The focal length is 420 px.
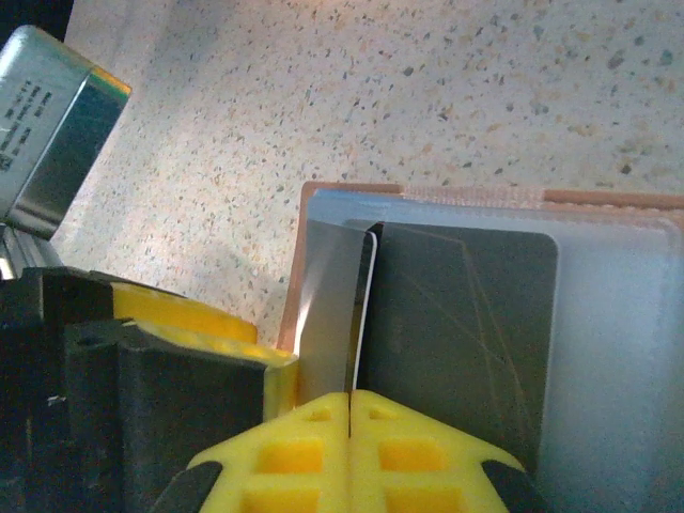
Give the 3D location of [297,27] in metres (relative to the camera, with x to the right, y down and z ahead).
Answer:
(-0.021, -0.106, 0.188)

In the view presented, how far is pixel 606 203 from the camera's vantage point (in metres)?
0.097

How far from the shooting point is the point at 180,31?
278 millimetres

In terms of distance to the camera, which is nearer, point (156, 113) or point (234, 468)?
point (234, 468)

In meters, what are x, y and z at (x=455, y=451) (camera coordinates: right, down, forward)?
(0.018, 0.030, 0.066)

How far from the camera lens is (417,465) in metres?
0.072

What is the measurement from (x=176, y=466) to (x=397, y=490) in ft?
0.221

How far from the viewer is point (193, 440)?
4.06 inches

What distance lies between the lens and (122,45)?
357 mm

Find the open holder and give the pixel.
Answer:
(310, 230)

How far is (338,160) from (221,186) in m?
0.081

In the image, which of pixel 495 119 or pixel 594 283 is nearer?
pixel 594 283

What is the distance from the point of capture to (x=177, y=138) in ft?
0.838

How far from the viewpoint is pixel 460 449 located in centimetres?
6.6

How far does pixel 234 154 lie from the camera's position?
0.209 metres

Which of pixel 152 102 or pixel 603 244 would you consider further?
pixel 152 102

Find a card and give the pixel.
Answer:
(335, 310)

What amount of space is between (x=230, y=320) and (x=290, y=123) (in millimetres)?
88

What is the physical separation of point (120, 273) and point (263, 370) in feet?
0.721
